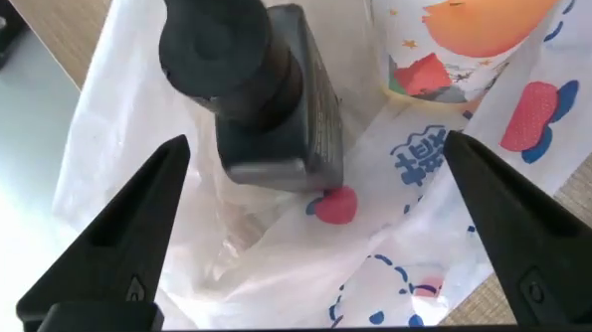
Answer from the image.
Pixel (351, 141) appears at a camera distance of 192 millimeters.
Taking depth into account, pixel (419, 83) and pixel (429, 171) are 45 millimeters apart.
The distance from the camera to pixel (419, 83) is 156 millimeters.
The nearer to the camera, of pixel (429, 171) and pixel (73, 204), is pixel (73, 204).
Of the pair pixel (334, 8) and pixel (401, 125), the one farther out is pixel (334, 8).
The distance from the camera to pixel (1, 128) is 1346 millimeters.
